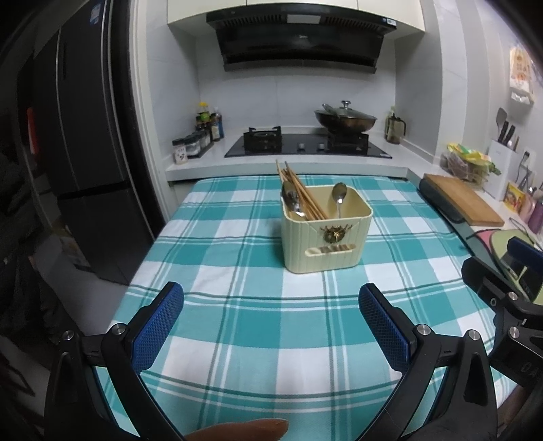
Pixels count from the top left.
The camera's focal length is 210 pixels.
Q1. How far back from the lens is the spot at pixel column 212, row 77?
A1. Estimated at 40in.

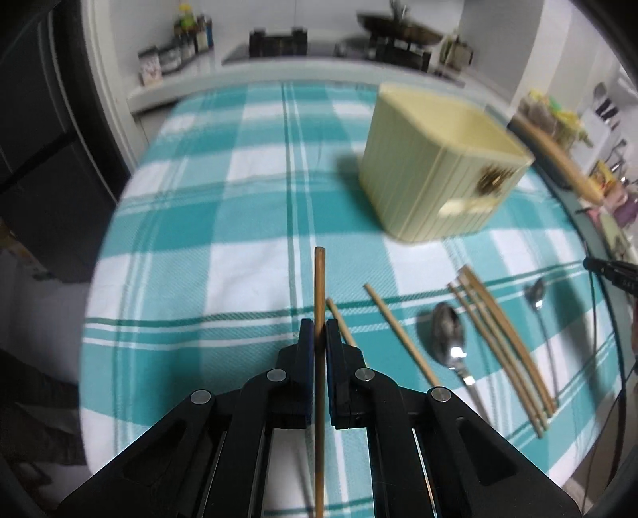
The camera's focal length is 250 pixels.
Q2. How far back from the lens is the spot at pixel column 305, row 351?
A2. Estimated at 3in.

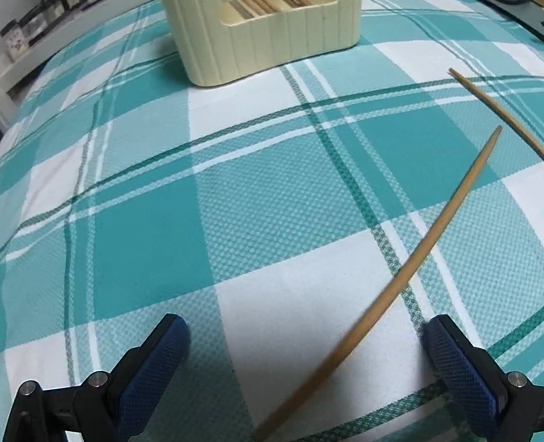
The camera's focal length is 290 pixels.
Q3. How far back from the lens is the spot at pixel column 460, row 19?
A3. Estimated at 10in.

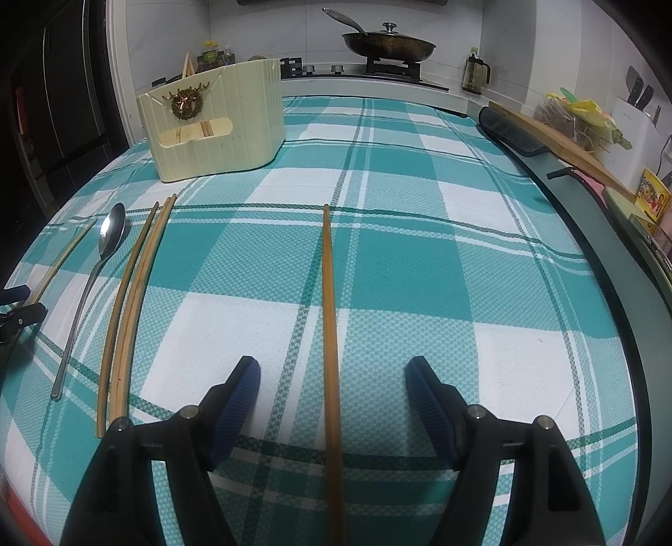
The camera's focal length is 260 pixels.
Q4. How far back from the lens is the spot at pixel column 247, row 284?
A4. Estimated at 6in.

